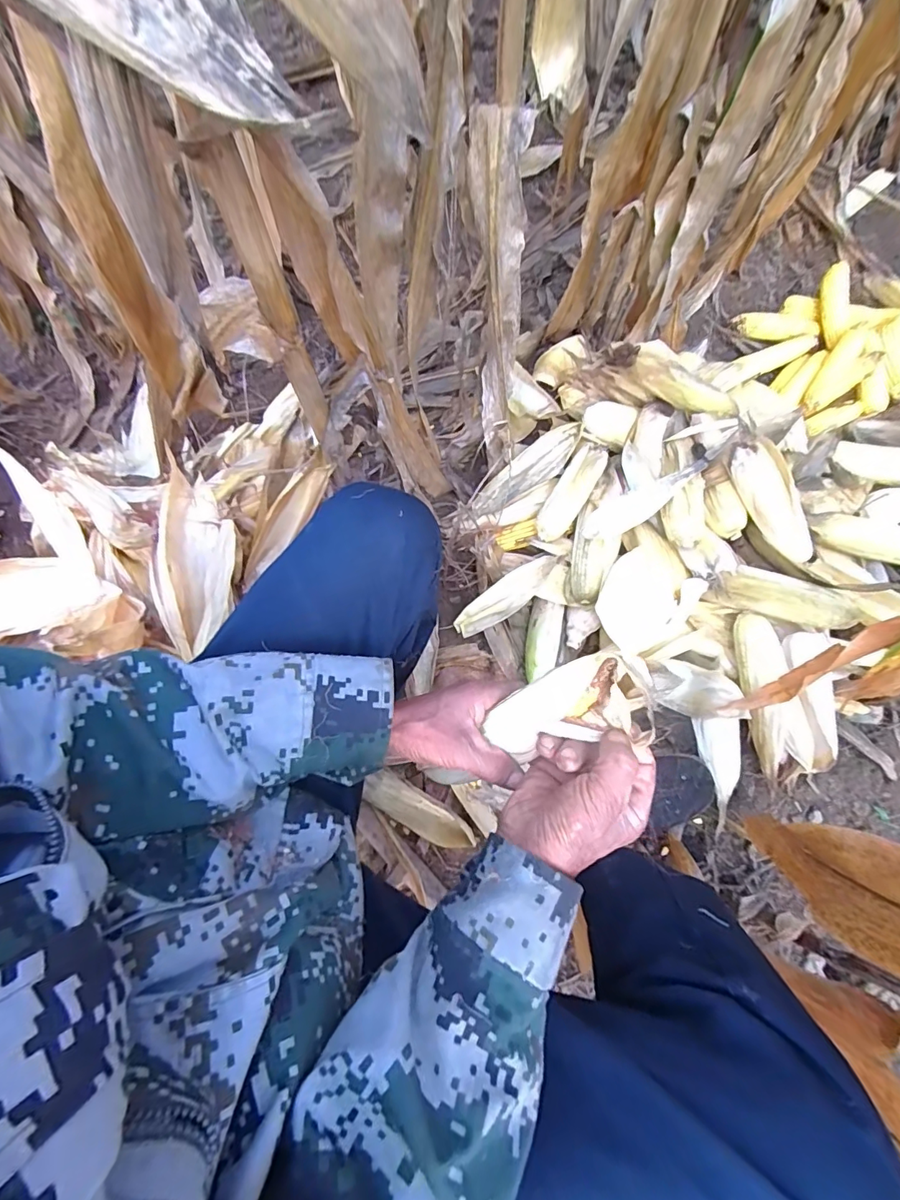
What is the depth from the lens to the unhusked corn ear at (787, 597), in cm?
73.4
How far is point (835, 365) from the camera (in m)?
0.916
